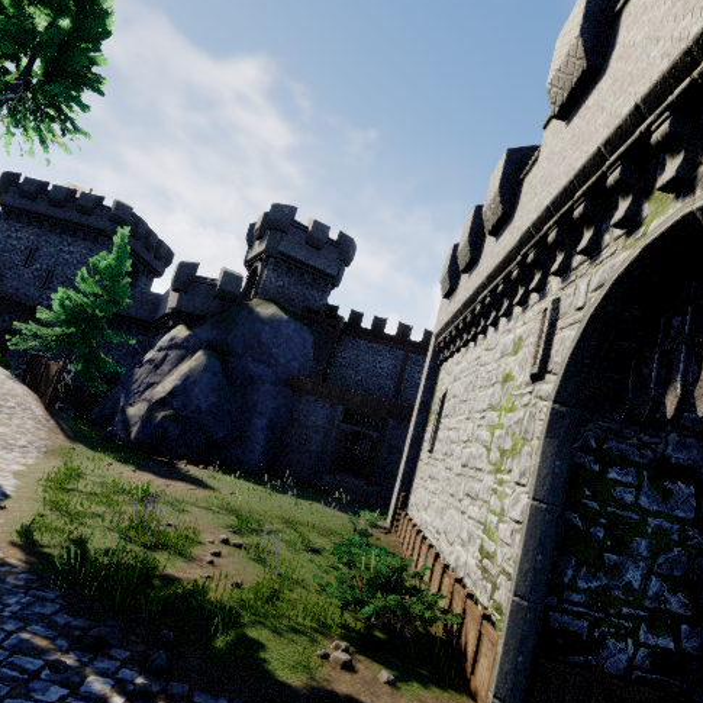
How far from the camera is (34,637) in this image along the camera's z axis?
223 inches

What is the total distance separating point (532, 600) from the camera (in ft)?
20.7

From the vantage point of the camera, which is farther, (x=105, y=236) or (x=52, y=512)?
(x=105, y=236)

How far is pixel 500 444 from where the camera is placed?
9463 mm

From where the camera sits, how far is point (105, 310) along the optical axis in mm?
26575

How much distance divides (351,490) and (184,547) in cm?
1523

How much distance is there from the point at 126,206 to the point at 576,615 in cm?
4424

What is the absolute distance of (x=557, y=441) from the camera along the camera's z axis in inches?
264

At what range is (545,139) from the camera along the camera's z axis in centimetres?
1034

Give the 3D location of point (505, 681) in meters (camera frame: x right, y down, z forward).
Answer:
(2.10, 4.50, 6.16)

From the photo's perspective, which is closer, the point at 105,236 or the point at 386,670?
the point at 386,670

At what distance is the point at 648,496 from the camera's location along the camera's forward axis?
22.3ft

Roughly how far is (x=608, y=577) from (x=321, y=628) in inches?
187

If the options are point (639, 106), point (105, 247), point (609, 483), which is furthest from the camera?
point (105, 247)

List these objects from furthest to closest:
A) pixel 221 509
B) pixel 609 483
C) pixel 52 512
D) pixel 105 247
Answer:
pixel 105 247 → pixel 221 509 → pixel 52 512 → pixel 609 483

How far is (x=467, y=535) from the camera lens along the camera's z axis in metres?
10.0

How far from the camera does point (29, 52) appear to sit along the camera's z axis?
61.2 ft

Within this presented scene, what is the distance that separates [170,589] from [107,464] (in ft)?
36.2

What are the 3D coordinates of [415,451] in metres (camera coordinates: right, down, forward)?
(2.67, 4.17, 19.11)

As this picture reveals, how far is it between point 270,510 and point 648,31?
15.7 meters

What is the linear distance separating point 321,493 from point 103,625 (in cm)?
1777

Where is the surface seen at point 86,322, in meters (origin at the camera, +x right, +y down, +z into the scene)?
(-15.16, -1.63, 26.91)

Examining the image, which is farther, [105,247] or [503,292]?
[105,247]
